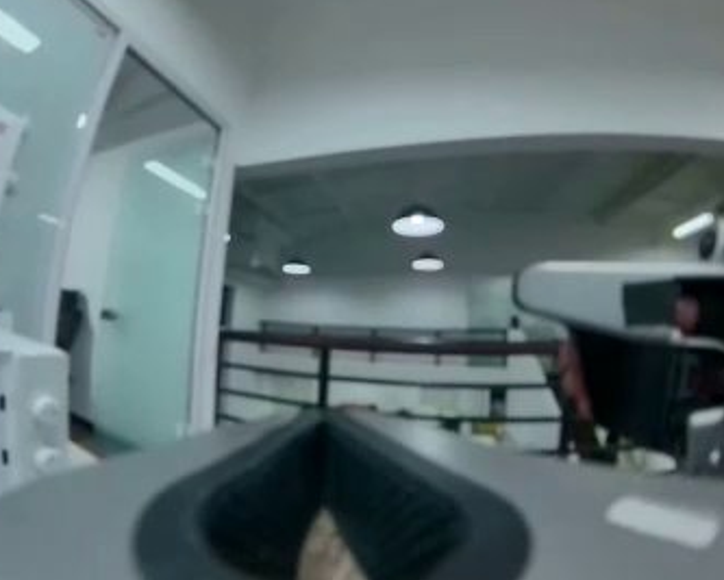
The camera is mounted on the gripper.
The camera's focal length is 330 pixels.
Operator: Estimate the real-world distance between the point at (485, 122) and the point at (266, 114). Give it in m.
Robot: 1.46
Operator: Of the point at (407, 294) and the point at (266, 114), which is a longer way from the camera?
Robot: point at (407, 294)
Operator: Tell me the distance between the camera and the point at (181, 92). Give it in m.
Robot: 1.46
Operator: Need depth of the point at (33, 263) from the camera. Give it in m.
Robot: 0.83
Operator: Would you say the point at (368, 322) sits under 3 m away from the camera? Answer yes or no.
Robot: no
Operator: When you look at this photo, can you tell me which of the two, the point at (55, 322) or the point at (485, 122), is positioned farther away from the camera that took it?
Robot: point at (485, 122)
